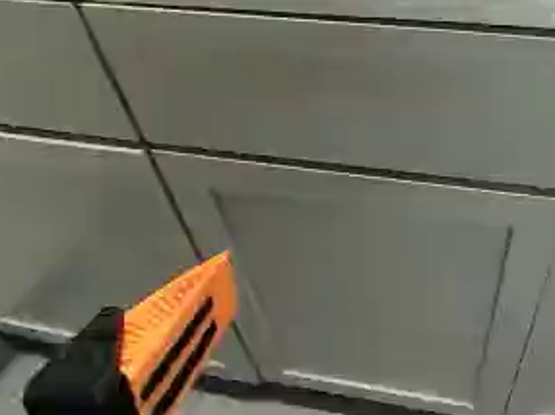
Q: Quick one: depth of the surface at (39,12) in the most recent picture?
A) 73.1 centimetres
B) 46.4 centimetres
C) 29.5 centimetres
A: B
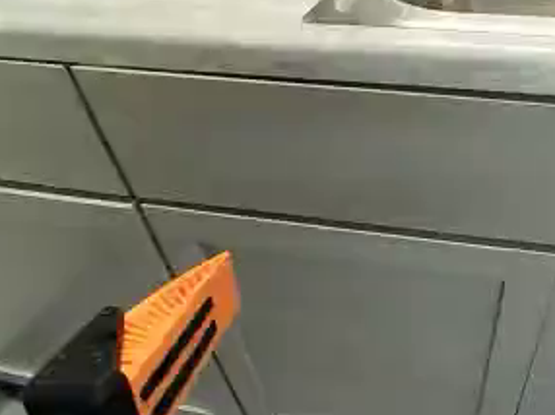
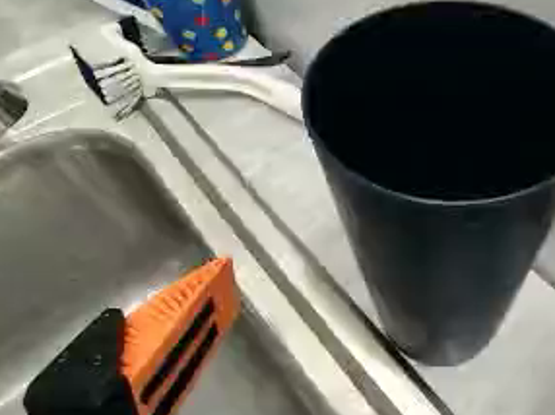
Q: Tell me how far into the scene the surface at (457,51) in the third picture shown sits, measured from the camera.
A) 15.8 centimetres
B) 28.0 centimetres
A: A
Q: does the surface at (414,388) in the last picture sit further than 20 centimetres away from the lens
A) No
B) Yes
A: B
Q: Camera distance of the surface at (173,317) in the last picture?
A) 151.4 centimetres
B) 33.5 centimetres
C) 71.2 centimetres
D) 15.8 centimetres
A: D
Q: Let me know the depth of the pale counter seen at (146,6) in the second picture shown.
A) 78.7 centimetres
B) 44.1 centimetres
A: B
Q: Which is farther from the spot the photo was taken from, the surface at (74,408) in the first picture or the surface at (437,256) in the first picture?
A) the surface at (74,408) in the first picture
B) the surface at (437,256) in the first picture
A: B
